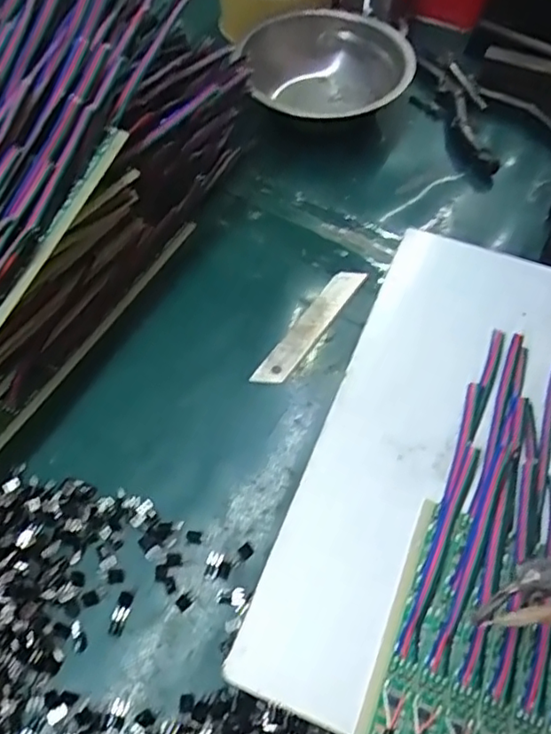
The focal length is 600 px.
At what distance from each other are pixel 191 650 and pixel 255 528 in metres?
0.061

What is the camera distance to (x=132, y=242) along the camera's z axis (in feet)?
1.231

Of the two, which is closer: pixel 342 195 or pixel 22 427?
pixel 22 427

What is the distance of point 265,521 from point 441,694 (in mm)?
110

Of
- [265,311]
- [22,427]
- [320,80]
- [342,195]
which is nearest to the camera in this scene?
[22,427]

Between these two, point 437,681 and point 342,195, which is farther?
point 342,195

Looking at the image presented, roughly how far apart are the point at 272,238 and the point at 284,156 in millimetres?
68

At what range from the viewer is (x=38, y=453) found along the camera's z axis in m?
0.315

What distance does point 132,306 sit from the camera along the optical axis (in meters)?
0.369

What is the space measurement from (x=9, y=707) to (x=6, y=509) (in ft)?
0.287

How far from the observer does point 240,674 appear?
0.231m

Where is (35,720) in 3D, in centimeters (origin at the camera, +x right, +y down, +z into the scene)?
(-10.0, 14.8, 25.2)

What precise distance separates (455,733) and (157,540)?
0.496 ft

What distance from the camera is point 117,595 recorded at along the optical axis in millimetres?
279

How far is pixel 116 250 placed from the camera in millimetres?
357

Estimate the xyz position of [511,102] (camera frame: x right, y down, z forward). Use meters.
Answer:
(0.177, -0.198, 0.452)

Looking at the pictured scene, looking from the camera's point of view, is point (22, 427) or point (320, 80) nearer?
point (22, 427)

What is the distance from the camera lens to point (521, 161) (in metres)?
0.441

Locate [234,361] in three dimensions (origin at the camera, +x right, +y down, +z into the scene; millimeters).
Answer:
(-24, -3, 352)

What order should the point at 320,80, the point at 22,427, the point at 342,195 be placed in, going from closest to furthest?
the point at 22,427 → the point at 342,195 → the point at 320,80

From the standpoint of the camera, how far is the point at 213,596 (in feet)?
0.916

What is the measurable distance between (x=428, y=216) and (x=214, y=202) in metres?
0.146

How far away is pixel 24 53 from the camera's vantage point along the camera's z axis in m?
0.297
